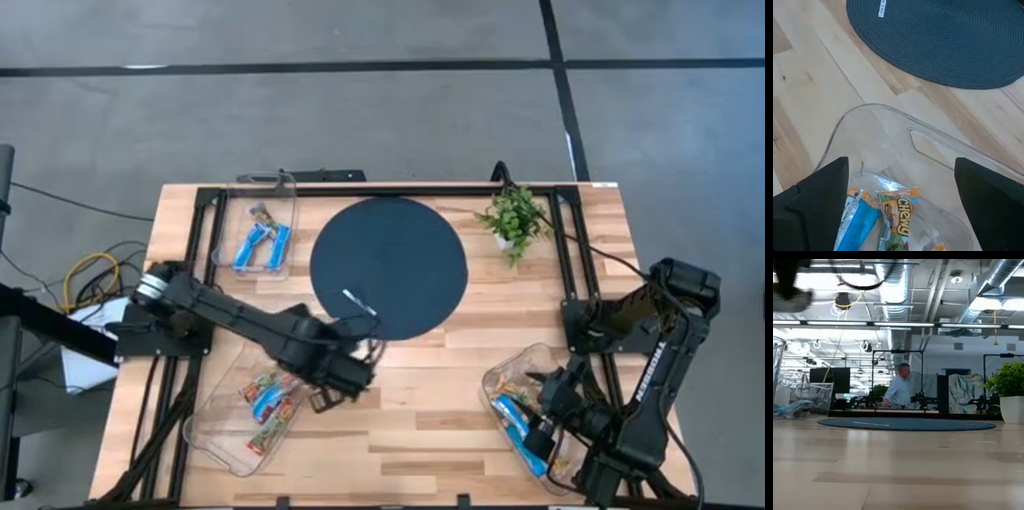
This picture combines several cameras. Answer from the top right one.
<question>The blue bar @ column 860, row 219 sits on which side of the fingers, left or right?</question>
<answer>left</answer>
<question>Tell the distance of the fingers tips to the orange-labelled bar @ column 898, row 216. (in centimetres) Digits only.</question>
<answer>12</answer>
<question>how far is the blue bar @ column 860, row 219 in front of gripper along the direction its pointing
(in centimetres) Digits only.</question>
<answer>7</answer>
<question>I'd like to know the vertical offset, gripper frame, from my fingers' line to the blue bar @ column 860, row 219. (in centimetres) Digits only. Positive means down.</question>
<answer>+10</answer>
